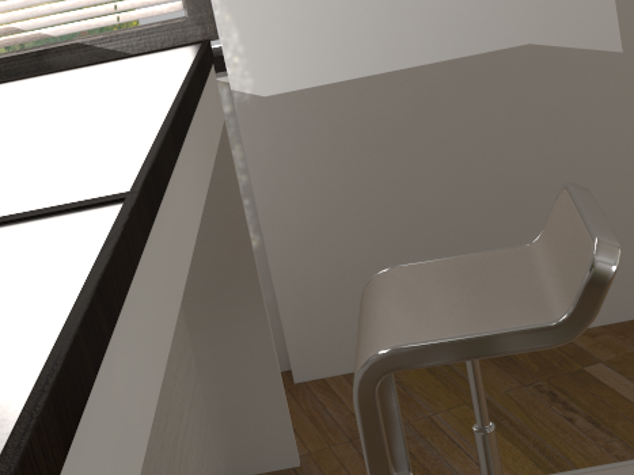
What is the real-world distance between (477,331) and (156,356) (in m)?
0.65

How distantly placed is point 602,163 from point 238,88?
3.53ft

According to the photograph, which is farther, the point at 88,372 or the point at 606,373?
the point at 606,373

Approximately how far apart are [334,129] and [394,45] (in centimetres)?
29

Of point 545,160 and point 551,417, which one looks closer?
point 551,417

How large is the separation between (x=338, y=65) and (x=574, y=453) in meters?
1.24

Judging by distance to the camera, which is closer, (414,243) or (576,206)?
(576,206)

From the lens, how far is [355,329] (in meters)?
3.63

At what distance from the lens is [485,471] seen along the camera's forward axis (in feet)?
6.96

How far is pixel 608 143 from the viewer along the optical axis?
349 centimetres

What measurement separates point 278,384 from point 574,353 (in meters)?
0.94

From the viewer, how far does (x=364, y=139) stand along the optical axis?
3.47 m

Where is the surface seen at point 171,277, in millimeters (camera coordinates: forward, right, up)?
(1601, -194, -53)

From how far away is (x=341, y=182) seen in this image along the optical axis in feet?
11.5

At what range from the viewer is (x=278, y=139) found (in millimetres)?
3462

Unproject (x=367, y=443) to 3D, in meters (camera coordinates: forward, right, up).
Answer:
(1.91, 0.08, -0.32)

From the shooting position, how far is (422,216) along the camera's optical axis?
3.54 m

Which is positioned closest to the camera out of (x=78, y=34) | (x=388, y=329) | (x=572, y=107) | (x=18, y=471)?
(x=18, y=471)

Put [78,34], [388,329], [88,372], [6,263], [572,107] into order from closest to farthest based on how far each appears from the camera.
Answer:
1. [88,372]
2. [6,263]
3. [388,329]
4. [572,107]
5. [78,34]

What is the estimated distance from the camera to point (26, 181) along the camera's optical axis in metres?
1.67

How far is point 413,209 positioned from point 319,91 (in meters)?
0.45

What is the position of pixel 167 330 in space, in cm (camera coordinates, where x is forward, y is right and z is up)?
(149, -18, -11)

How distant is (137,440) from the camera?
1188mm
